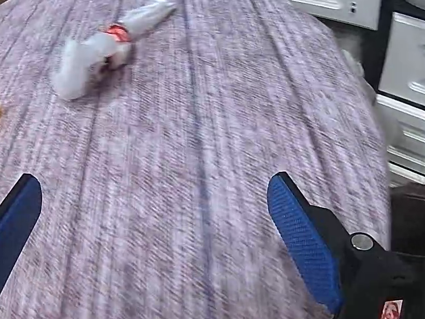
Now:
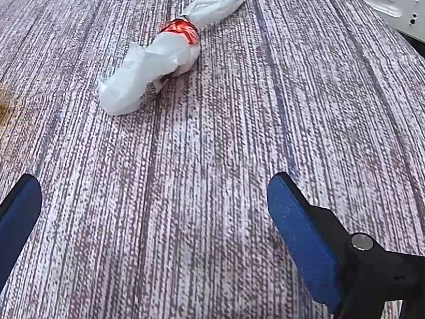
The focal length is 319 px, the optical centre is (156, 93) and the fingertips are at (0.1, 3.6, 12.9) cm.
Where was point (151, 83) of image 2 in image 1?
[94, 75]
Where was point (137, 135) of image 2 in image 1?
[83, 112]
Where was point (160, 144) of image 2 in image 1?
[98, 116]
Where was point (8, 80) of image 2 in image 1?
out of view
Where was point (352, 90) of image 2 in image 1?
[255, 60]
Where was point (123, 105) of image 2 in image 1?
[72, 91]
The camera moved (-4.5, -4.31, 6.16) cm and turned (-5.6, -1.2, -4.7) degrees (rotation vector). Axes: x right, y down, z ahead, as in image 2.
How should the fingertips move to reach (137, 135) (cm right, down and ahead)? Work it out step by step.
In image 1: (83, 112)
Lens distortion: small
Corrected for the turn = (83, 112) rotated by (5.6, 1.2, 4.7) degrees = (90, 75)
Shift in y = 75 − 135 = -60 px
Pixels from centre = 75 − 93 = -18 px
Depth = (focal length × move down − pixels from centre × move ahead) / shift = (319 × (-4.31) − (-18) × 6.16) / (-60) = (-1374.89 − (-110.88)) / (-60) = -1264.01 / (-60) = 21.1 cm
Right of the camera = (x − centre x) × depth / focal length = (137 − 156) × 21.1 / 319 = -1.3 cm
Down from the camera = (y − centre y) × depth / focal length = (135 − 93) × 21.1 / 319 = 2.8 cm
From the fingertips = (right, down, depth) − fingertips = (-1.3, 2.8, 21.1) − (0.1, 3.6, 12.9) = (-1.4, -0.8, 8.2) cm
Would the fingertips close on that exact spot? no
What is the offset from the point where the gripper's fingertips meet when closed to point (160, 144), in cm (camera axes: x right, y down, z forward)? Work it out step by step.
In image 1: (98, 116)
Lens distortion: small
Corrected for the turn = (98, 116) rotated by (5.6, 1.2, 4.7) degrees = (105, 80)
Shift in y = 80 − 144 = -64 px
Pixels from centre = 80 − 93 = -13 px
Depth = (focal length × move down − pixels from centre × move ahead) / shift = (319 × (-4.31) − (-13) × 6.16) / (-64) = (-1374.89 − (-80.08)) / (-64) = -1294.81 / (-64) = 20.2 cm
Right of the camera = (x − centre x) × depth / focal length = (160 − 156) × 20.2 / 319 = 0.3 cm
Down from the camera = (y − centre y) × depth / focal length = (144 − 93) × 20.2 / 319 = 3.2 cm
From the fingertips = (right, down, depth) − fingertips = (0.3, 3.2, 20.2) − (0.1, 3.6, 12.9) = (0.2, -0.4, 7.3) cm
Would the fingertips close on that exact spot? no
